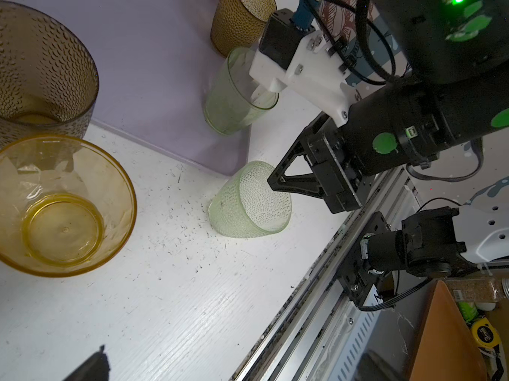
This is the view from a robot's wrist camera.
Is the gripper's left side, from the camera's view, the side facing the dimpled translucent brown tumbler seen at [18, 66]? -> Yes
Is a small leftward camera yaw a good way to centre the dimpled translucent brown tumbler seen at [18, 66]? -> Yes
